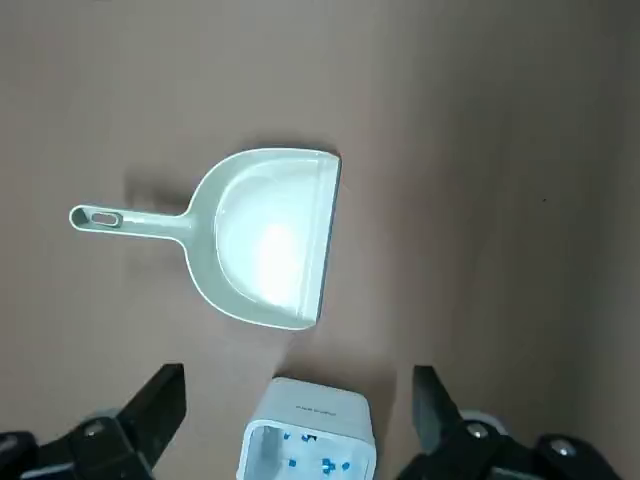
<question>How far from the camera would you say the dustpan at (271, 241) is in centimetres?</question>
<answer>The depth is 52.0 cm.</answer>
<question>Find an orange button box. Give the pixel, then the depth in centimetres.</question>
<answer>I can't answer that: there isn't an orange button box in the photo.</answer>
